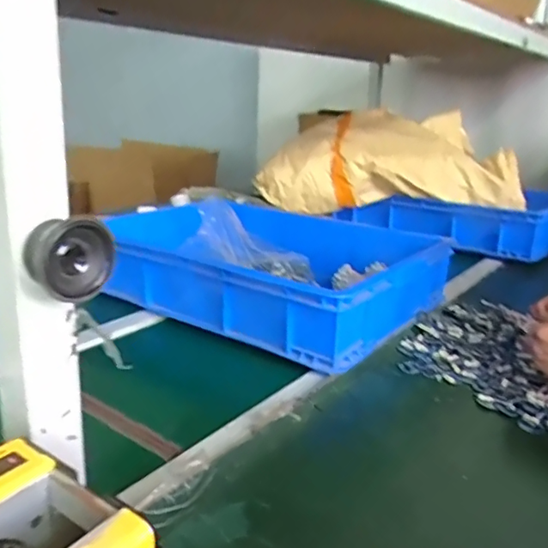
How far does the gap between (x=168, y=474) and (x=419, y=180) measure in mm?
1100

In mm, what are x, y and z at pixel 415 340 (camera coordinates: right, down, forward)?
(217, 102, 839)

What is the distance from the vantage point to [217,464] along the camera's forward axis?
1.783 ft

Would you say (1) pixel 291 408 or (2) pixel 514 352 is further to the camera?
(2) pixel 514 352

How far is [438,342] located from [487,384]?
11.8 cm

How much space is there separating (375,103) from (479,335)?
1595 mm

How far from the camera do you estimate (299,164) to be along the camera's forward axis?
138.1 cm

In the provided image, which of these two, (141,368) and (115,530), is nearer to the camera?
(115,530)

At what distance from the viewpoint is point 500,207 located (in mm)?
1331

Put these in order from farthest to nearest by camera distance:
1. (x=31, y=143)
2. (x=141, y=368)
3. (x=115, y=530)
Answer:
(x=141, y=368)
(x=31, y=143)
(x=115, y=530)

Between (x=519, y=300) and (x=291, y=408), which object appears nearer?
(x=291, y=408)

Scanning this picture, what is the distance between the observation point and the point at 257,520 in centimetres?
49.1

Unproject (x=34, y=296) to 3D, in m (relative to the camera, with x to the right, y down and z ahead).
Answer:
(-0.154, 0.015, 0.352)

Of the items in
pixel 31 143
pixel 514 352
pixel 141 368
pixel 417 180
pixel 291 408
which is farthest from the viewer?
pixel 417 180

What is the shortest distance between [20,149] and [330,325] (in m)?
0.468

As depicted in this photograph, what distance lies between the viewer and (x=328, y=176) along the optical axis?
139.0 centimetres

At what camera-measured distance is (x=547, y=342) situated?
679 mm

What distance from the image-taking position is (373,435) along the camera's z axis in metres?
0.613

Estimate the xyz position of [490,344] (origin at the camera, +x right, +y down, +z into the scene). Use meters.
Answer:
(0.327, 0.106, 0.827)

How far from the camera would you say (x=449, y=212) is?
1327 mm

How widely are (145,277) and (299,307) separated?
1.026 ft

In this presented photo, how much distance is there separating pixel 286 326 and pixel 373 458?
9.07 inches

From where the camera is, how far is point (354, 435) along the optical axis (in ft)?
2.000
